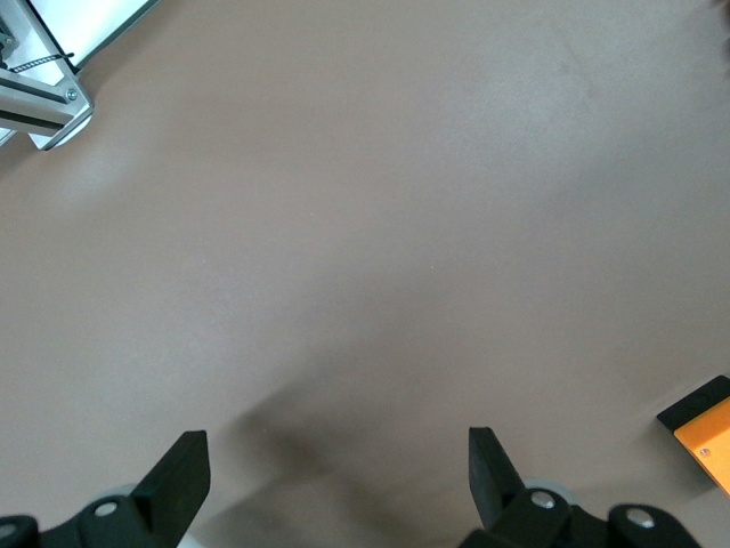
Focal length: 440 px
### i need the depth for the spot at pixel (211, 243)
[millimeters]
The depth is 458 mm.

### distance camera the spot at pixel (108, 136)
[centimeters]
Its depth is about 46 cm.

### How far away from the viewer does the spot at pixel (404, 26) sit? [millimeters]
The spot at pixel (404, 26) sits about 400 mm away.

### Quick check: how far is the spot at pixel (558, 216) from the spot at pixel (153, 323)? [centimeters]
Looks like 43 cm.

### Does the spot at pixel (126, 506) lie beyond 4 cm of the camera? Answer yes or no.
yes

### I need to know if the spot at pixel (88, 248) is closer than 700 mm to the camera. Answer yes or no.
yes

